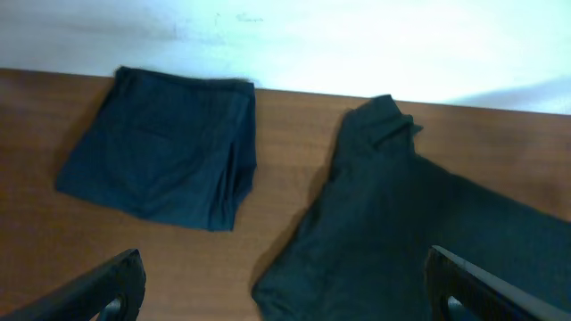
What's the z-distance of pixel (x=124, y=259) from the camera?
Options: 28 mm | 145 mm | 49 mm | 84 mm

84 mm

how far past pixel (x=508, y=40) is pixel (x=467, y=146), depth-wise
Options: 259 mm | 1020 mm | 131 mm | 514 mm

131 mm

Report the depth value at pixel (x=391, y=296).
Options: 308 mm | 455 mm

455 mm

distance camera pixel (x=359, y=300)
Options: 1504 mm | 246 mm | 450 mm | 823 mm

450 mm

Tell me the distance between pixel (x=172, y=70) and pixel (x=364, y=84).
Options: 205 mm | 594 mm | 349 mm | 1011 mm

349 mm

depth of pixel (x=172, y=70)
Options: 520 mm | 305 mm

520 mm

